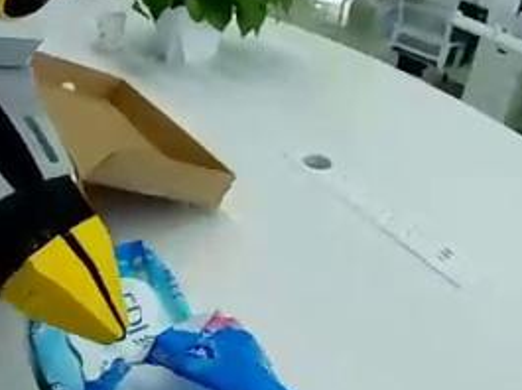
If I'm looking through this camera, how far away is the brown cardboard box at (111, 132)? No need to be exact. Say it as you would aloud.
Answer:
eighteen inches
